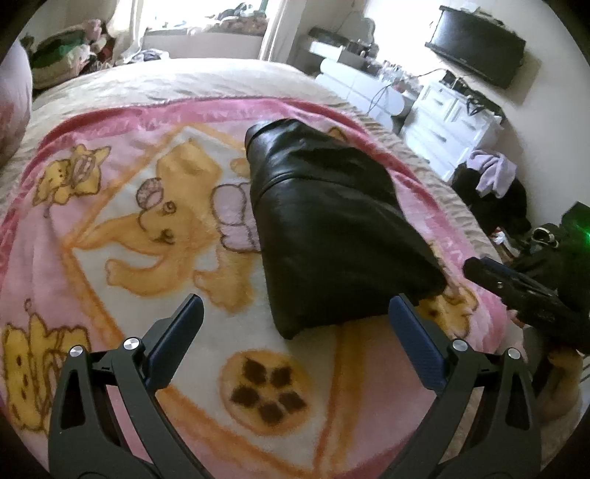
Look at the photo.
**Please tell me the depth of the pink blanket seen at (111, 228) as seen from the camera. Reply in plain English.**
From the lens, the pink blanket seen at (111, 228) is about 23 centimeters away.

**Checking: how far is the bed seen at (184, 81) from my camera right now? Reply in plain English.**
The bed seen at (184, 81) lies at roughly 68 centimeters from the camera.

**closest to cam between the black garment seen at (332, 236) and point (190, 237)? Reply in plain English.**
Comparing the black garment seen at (332, 236) with point (190, 237), the nearer to the camera is the black garment seen at (332, 236).

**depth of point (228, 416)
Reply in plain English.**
Relative to the camera, point (228, 416) sits at a depth of 15 centimeters.

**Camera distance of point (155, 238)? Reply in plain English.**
In this image, the depth of point (155, 238) is roughly 25 centimeters.

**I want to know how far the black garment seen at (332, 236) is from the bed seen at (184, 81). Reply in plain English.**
Between the black garment seen at (332, 236) and the bed seen at (184, 81), the distance is 91 centimeters.

